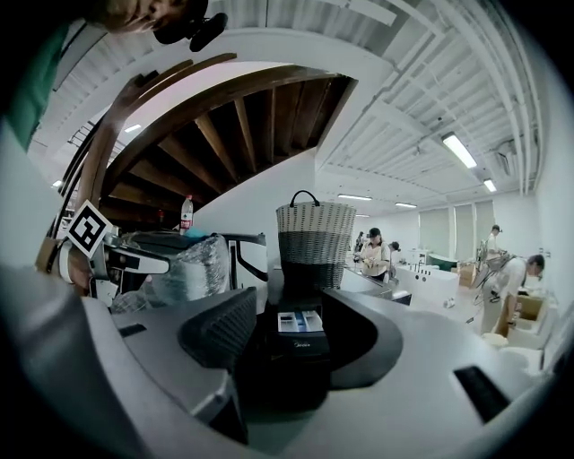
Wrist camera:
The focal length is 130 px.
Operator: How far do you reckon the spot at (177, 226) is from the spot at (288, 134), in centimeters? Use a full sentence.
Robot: The actual distance between the spot at (177, 226) and the spot at (288, 134) is close to 195.4 cm.
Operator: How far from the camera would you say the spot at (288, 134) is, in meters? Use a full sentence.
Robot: The spot at (288, 134) appears at a camera distance of 1.426 m.
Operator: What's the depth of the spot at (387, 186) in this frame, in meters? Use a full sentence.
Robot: From the viewpoint of this photo, the spot at (387, 186) is 3.254 m away.
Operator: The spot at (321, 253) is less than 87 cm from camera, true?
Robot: Yep.
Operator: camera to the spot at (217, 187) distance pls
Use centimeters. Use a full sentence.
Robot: The depth of the spot at (217, 187) is 161.7 cm.
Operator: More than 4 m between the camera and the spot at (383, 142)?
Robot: Nope.
